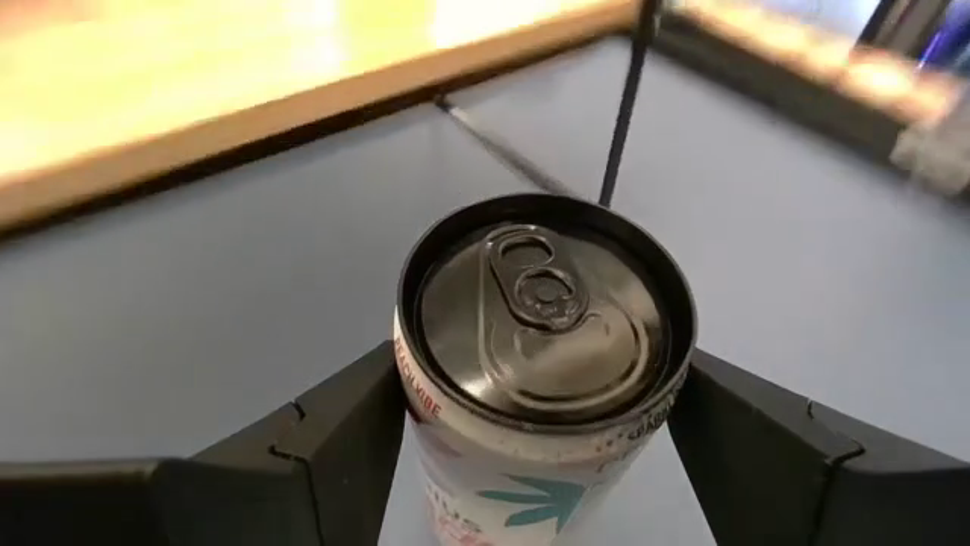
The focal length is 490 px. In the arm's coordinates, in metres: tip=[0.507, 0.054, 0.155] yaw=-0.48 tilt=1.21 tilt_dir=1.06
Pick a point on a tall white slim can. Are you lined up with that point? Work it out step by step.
Tall white slim can: pixel (541, 364)
Spot straight below the gripper: (535, 361)
Error right in the image ≈ -0.003 m
Error up in the image ≈ -0.018 m
Image right, in the arm's axes = (cos(yaw), sin(yaw)) = (cos(-0.48), sin(-0.48)) = (0.887, -0.462)
Image up, in the arm's axes = (-sin(yaw), cos(yaw)) = (0.462, 0.887)
Move = error right * image right + error up * image up = -0.003 * (0.887, -0.462) + (-0.018) * (0.462, 0.887) = (-0.011, -0.015) m
Target = tip + move = (0.507, 0.054) + (-0.011, -0.015) = (0.496, 0.039) m
Length of the move = sqrt((-0.011)^2 + (-0.015)^2) = 0.019 m
Lined up (within 0.02 m)? 0.019 < 0.02, so yes
